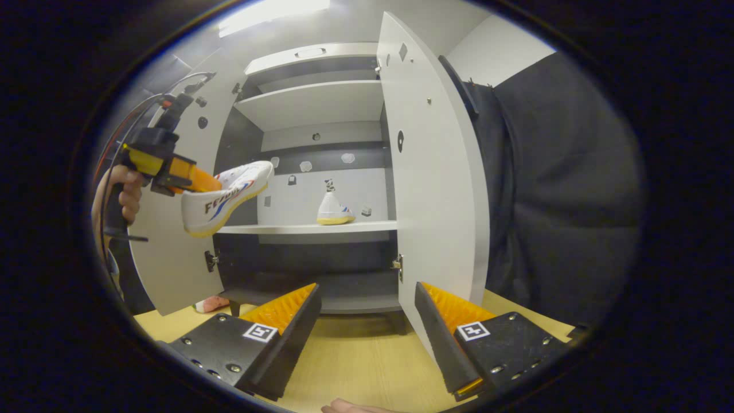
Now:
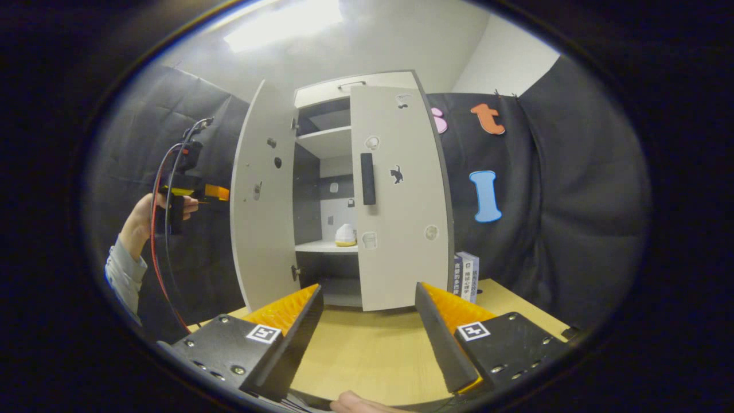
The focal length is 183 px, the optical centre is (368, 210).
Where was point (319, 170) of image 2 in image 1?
[261, 144]
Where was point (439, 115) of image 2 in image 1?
hidden
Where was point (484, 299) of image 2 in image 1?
hidden
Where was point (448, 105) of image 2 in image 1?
hidden
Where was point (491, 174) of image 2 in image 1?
hidden
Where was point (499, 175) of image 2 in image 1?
hidden
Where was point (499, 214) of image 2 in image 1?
hidden
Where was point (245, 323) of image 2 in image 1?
on the gripper
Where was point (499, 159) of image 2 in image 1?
hidden
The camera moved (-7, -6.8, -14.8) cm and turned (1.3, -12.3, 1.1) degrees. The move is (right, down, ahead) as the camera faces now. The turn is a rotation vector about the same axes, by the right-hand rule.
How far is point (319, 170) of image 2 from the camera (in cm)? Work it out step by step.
Match in image 1: (261, 144)
Lens distortion: too large to triangulate
Estimated depth ≈ 86.0 cm
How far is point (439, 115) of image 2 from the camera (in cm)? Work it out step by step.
Match in image 1: hidden, so can't triangulate
Estimated depth ≈ 95.5 cm
